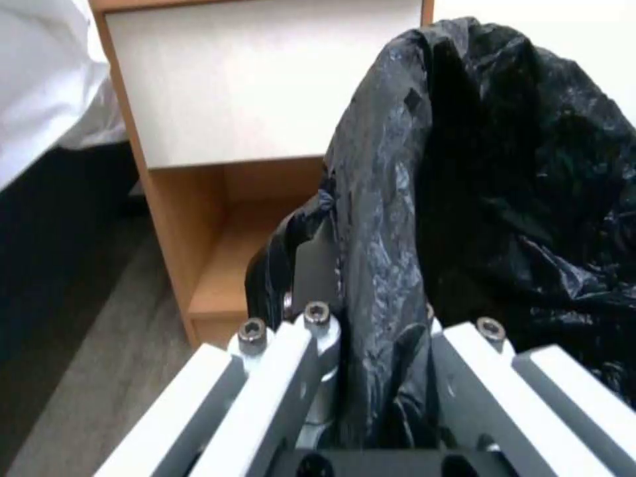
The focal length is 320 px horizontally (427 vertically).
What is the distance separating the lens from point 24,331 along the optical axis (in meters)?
0.382

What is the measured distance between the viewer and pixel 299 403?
0.081 metres

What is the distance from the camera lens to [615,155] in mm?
170

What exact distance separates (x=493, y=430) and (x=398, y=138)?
0.067 m

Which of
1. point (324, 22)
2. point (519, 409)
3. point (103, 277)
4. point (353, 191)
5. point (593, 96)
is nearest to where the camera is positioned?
point (519, 409)

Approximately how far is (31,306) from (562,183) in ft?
1.768

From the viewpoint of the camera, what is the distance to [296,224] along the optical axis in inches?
5.68

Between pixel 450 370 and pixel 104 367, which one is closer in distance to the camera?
pixel 450 370

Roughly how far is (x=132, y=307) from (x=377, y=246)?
726 millimetres

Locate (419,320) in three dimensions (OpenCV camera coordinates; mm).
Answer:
(27, 17, 86)

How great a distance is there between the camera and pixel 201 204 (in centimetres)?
63.1

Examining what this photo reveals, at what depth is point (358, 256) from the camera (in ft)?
0.318

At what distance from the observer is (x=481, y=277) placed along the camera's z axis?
20.2cm

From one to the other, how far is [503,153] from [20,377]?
31.02 inches

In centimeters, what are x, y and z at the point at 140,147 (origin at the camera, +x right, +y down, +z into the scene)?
(-24.0, -9.1, 43.9)

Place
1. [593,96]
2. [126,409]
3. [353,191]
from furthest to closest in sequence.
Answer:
[126,409], [593,96], [353,191]

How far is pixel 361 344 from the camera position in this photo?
0.287ft

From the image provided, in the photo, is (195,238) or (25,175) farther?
(195,238)

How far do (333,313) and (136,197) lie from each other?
38.05 inches

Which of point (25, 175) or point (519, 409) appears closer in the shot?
point (519, 409)

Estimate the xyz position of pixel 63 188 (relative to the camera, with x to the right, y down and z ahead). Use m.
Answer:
(-0.346, -0.049, 0.437)

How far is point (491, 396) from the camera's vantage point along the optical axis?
0.068 m

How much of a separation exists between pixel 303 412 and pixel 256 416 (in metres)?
0.020
